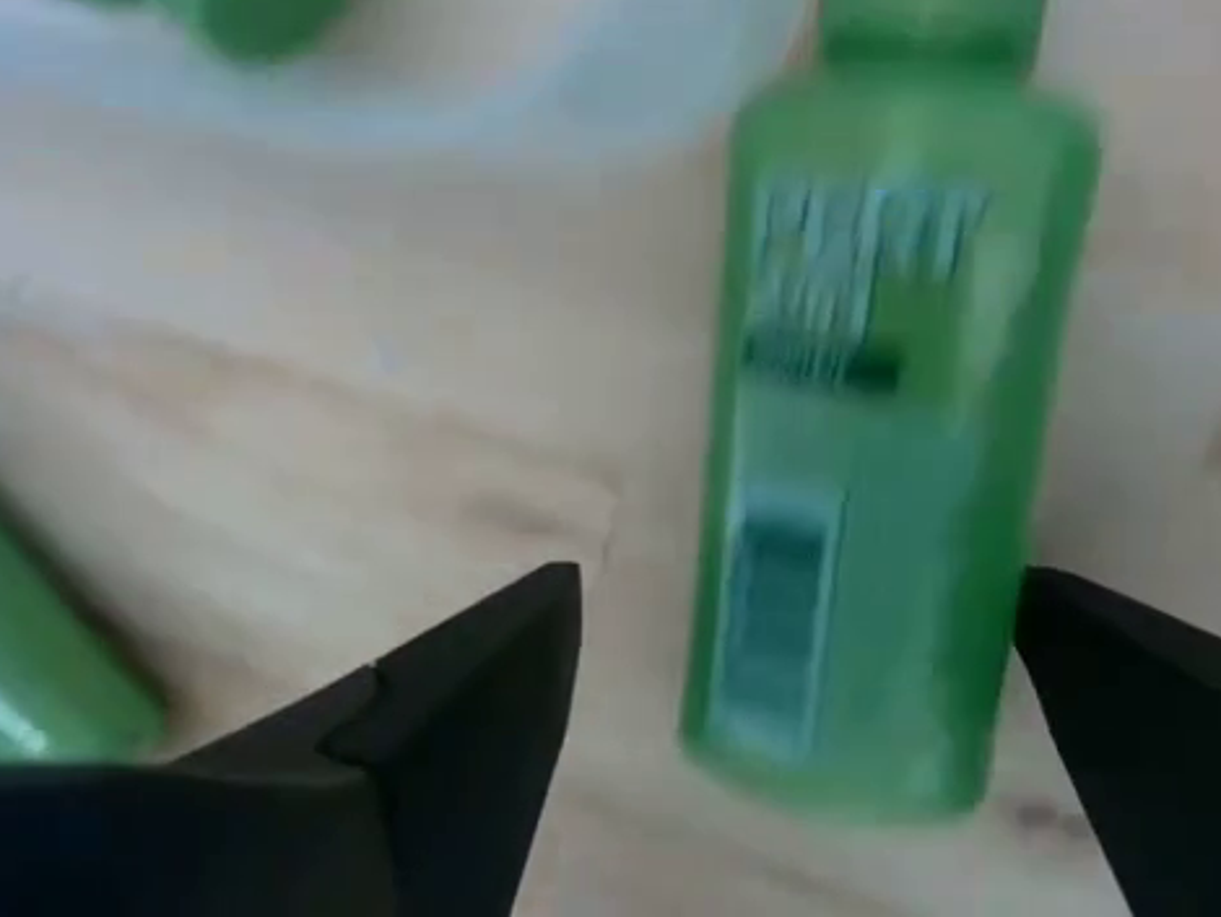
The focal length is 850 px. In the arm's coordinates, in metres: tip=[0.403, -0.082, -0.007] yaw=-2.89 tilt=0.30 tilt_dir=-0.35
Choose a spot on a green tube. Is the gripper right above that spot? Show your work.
Green tube: at (894, 450)
Where the gripper would land: (808, 598)
Gap right in the picture ≈ 0.011 m
Gap up in the picture ≈ 0.024 m
Picture right, in the arm's axes = (cos(yaw), sin(yaw)) = (cos(-2.89), sin(-2.89)) = (-0.969, -0.249)
Picture up, in the arm's axes = (-sin(yaw), cos(yaw)) = (0.249, -0.969)
Move = gap right * picture right + gap up * picture up = 0.011 * (-0.969, -0.249) + 0.024 * (0.249, -0.969) = (-0.005, -0.026) m
Target = tip + move = (0.403, -0.082) + (-0.005, -0.026) = (0.398, -0.108) m
Distance to move = sqrt((-0.005)^2 + (-0.026)^2) = 0.026 m
Lined up (within 0.02 m)? 0.026 >= 0.02, so no
